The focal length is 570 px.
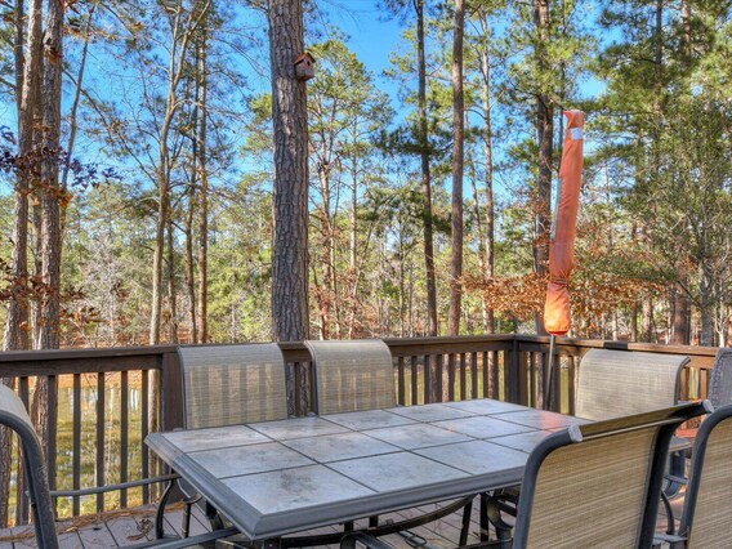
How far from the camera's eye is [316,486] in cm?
158

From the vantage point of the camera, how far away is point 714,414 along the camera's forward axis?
1.43m

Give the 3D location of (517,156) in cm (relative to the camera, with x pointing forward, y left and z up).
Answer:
(1515, -400, 312)

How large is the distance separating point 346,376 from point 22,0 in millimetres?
9672

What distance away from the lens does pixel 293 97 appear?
4673 millimetres

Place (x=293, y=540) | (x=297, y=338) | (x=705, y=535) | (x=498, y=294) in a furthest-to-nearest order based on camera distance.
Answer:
(x=498, y=294) → (x=297, y=338) → (x=293, y=540) → (x=705, y=535)

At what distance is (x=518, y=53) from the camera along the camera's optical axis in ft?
46.4

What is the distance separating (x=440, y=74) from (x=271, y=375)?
16037mm

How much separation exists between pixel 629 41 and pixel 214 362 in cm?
1257

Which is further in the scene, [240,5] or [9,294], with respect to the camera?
[240,5]

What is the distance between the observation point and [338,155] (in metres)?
17.2

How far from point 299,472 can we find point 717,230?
9.64 metres

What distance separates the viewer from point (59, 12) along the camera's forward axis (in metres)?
6.77

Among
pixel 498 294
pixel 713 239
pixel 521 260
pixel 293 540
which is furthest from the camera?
pixel 521 260

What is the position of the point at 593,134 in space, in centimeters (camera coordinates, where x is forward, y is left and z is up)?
(1395, -553, 340)

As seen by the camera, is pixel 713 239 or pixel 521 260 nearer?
pixel 713 239

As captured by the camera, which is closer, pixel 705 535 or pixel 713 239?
pixel 705 535

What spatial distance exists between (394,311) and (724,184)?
51.4ft

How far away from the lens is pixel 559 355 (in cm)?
458

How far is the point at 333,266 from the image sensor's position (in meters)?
17.5

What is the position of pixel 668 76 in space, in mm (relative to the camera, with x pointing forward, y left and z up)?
(11366, -5975, 3912)

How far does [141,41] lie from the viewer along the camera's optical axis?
40.4 ft

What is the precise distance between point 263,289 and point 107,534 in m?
16.1
